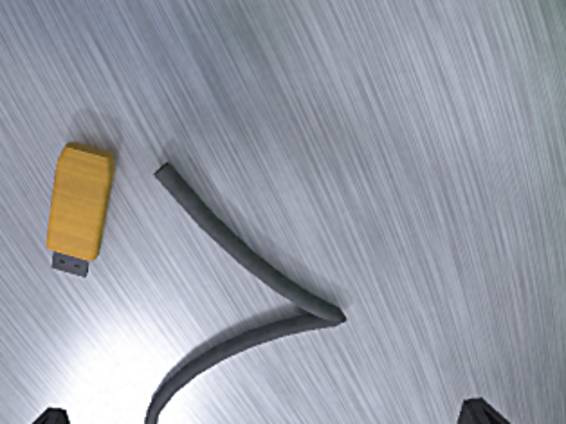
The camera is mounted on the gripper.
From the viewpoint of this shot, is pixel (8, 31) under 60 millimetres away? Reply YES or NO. NO
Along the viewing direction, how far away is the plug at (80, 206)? About 160 millimetres.
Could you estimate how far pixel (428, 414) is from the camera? 223 millimetres.
